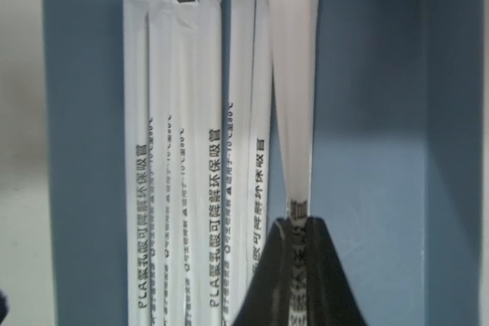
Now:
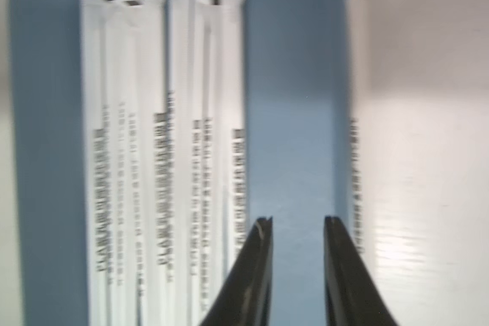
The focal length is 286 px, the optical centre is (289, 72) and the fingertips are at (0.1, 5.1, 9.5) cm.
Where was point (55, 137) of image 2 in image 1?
[94, 154]
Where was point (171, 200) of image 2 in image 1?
[227, 233]
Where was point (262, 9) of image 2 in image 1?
[336, 11]
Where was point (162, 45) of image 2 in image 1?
[219, 50]
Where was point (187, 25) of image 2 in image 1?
[251, 26]
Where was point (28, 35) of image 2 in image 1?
[65, 36]
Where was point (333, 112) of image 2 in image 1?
[426, 147]
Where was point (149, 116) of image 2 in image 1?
[202, 133]
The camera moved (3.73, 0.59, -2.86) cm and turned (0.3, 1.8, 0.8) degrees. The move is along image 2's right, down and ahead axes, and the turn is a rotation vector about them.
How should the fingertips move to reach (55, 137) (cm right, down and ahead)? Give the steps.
In image 1: (94, 154)
Lens distortion: small
Corrected for the turn = (94, 154) rotated by (-0.3, -1.8, -0.8) degrees = (81, 160)
Disparity in x = 81 − 55 = 26 px
Pixels from centre = 81 − 289 = -208 px
Depth = (focal length × move right − pixels from centre × move ahead) / disparity = (286 × 3.73 − (-208) × (-2.86)) / 26 = (1066.78 − 594.88) / 26 = 471.9 / 26 = 18.1 cm
Right of the camera ≈ -14.8 cm
Down from the camera ≈ 3.9 cm
From the fingertips = (right, down, depth) − fingertips = (-14.8, 3.9, 18.1) − (0.1, 5.1, 9.5) = (-14.9, -1.2, 8.6) cm
Between the fingers? no
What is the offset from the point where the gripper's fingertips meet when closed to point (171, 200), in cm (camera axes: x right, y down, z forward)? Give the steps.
In image 1: (227, 233)
Lens distortion: small
Corrected for the turn = (227, 233) rotated by (-0.3, -1.8, -0.8) degrees = (220, 237)
Disparity in x = 220 − 171 = 49 px
Pixels from centre = 220 − 289 = -69 px
Depth = (focal length × move right − pixels from centre × move ahead) / disparity = (286 × 3.73 − (-69) × (-2.86)) / 49 = (1066.78 − 197.34) / 49 = 869.44 / 49 = 17.7 cm
Right of the camera ≈ -7.3 cm
Down from the camera ≈ 7.5 cm
From the fingertips = (right, down, depth) − fingertips = (-7.3, 7.5, 17.7) − (0.1, 5.1, 9.5) = (-7.4, 2.4, 8.2) cm
Between the fingers? no
